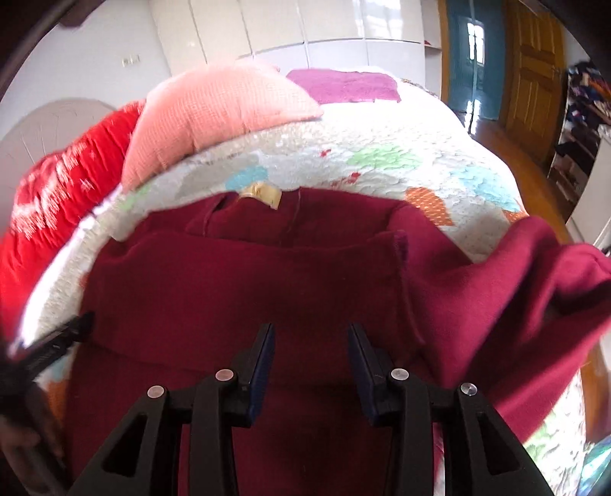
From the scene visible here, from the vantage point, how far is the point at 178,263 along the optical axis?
171mm

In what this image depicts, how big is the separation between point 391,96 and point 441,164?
336 millimetres

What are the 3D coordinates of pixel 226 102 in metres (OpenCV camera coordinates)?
(-0.137, -0.286, 0.308)

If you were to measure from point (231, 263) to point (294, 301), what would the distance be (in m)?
0.06

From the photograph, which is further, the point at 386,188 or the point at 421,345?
the point at 386,188

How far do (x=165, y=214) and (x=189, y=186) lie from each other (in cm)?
8.6

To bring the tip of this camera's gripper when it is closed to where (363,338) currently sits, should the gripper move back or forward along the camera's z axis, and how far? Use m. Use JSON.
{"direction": "back", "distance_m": 0.030}

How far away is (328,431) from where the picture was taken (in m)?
0.11

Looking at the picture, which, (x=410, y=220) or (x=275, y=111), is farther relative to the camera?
(x=275, y=111)

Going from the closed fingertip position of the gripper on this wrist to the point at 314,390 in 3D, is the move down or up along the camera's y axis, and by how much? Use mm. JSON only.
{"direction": "down", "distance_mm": 30}

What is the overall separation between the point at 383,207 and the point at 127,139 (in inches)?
25.48

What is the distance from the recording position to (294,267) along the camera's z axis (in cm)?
16.7

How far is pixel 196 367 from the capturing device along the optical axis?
0.435 ft

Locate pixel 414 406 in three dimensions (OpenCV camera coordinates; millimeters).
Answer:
(33, 42, 59)

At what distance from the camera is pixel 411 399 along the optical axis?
6.2cm

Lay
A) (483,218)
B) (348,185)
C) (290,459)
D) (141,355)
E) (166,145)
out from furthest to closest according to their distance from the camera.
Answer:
(166,145), (348,185), (483,218), (141,355), (290,459)

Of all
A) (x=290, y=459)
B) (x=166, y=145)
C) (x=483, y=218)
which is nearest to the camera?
(x=290, y=459)

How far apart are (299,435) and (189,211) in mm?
231

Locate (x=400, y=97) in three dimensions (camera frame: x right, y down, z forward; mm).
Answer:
(225, -416, 419)

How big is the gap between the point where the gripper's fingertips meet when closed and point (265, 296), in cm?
4.3

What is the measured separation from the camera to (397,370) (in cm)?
7.7

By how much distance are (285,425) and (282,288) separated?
0.09 meters

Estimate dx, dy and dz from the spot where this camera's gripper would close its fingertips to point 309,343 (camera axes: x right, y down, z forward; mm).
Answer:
(0, 6, 3)

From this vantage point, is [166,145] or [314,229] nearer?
[314,229]

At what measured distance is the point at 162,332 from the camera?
0.469 feet

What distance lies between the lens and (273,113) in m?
0.34

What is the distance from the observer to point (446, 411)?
0.198 ft
